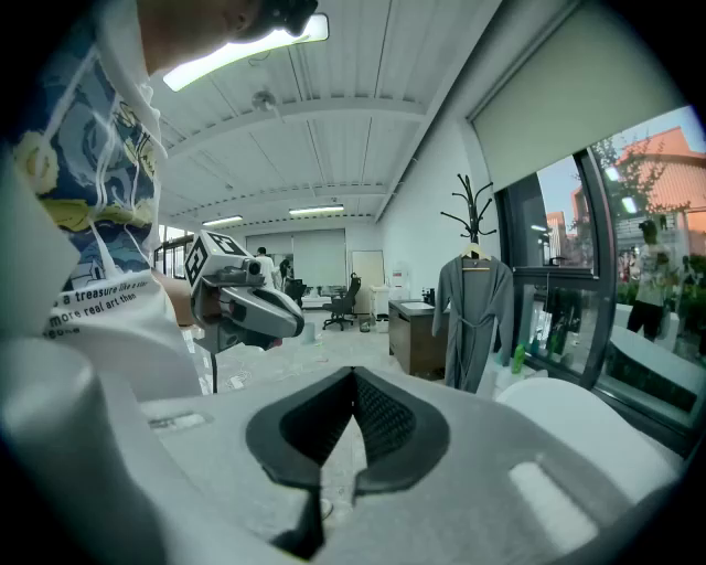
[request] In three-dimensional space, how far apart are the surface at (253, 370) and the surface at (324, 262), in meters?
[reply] I get 3.28 m.
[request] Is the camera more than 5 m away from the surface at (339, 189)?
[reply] No.
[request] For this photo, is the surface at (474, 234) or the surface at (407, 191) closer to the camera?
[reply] The surface at (474, 234), by the look of it.
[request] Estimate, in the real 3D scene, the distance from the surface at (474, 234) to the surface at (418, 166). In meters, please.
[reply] Roughly 1.74 m in a straight line.
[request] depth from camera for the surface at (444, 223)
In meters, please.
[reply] 1.60 m.
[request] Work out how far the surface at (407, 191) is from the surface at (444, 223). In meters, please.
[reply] Somewhere around 1.23 m.
